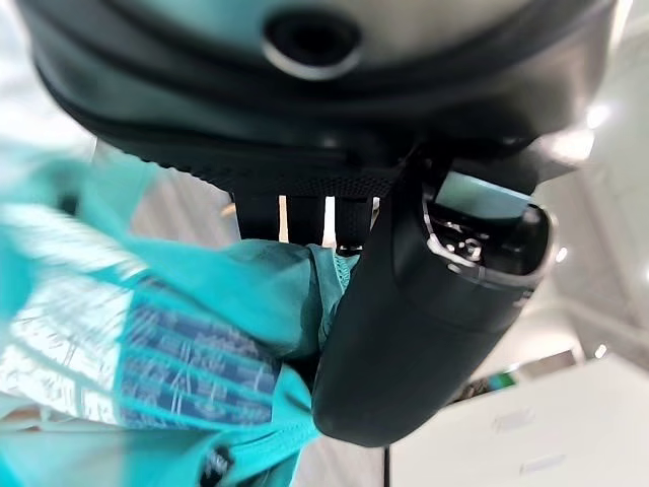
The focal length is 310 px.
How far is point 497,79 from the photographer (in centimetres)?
4.6

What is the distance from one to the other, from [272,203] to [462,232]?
0.065 metres

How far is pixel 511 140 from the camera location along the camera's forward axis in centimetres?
5.6

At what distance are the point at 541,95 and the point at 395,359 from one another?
0.056 m

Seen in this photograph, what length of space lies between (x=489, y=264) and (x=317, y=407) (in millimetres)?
64

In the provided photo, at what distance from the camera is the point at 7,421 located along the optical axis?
12.5 cm

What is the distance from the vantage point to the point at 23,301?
11.1cm

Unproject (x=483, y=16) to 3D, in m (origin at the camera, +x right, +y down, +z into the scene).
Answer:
(0.018, -0.030, 0.039)

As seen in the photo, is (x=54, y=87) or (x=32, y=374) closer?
(x=54, y=87)

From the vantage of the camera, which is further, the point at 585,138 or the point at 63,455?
the point at 63,455

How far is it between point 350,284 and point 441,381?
0.100 ft

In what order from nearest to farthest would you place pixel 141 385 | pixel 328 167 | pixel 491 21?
pixel 491 21, pixel 328 167, pixel 141 385

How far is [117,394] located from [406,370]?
0.340 feet

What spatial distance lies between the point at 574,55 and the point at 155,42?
5.9 cm

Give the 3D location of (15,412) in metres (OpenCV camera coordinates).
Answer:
(-0.137, 0.066, 0.126)

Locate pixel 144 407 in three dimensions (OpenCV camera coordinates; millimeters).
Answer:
(-66, 51, 104)

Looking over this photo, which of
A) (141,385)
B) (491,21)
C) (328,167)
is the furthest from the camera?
(141,385)

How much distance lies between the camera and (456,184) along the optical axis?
5.8 cm

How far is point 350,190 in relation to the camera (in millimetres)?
85

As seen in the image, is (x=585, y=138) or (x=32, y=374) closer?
(x=585, y=138)

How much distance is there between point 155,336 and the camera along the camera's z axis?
0.109 m

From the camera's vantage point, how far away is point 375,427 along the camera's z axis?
0.085 meters

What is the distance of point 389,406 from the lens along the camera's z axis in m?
0.079
